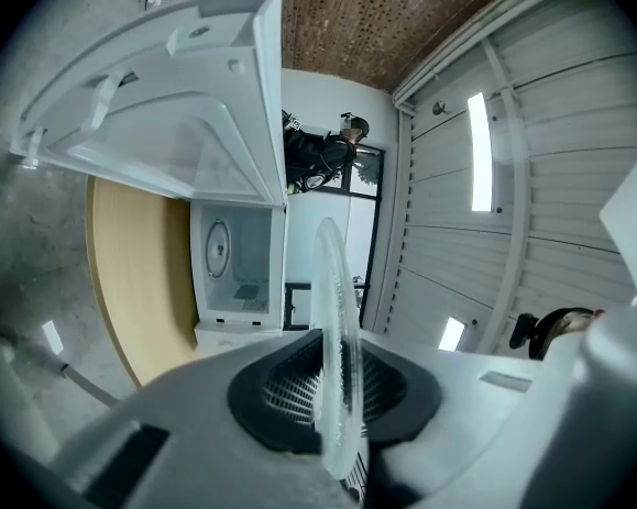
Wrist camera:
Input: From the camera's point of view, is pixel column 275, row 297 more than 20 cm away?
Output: Yes.
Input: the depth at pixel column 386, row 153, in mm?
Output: 2893 mm from the camera.
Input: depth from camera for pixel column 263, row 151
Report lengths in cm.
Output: Roughly 11.0 cm.
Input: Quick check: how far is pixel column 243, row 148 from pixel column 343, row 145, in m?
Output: Close to 1.436 m.
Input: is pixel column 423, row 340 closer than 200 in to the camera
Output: Yes.
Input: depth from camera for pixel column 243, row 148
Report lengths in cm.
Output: 10.6 cm.
